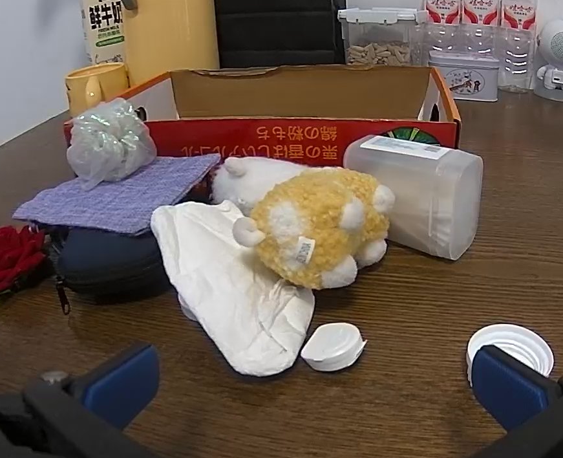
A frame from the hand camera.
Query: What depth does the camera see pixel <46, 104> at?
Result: About 41.4 inches from the camera.
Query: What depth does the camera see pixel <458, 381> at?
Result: About 8.2 inches from the camera.
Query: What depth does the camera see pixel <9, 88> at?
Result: About 41.8 inches from the camera.
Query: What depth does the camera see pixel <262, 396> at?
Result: About 8.4 inches from the camera.
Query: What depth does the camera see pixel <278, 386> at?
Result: About 8.6 inches from the camera.
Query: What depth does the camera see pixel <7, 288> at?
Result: About 11.4 inches from the camera.
